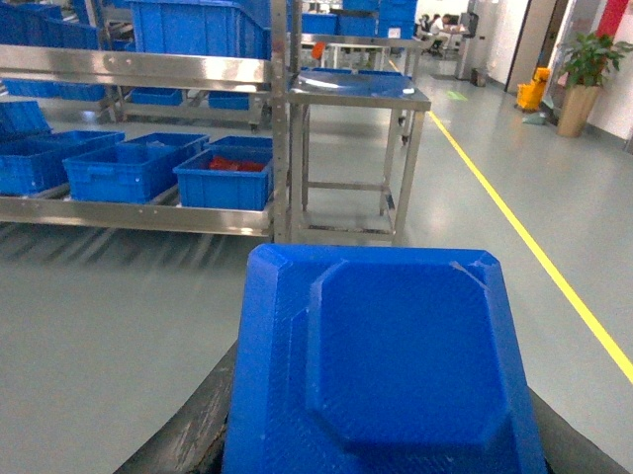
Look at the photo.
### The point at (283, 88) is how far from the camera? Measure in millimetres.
Estimated at 1444 millimetres.

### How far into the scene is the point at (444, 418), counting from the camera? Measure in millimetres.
That's 61 millimetres.

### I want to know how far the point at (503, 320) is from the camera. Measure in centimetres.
6.6 centimetres from the camera.

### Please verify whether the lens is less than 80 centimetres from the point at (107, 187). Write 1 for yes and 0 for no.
0

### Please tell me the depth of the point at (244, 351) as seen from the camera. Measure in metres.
It's roughly 0.065 metres from the lens.

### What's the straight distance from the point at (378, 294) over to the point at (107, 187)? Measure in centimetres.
About 178.2 centimetres.

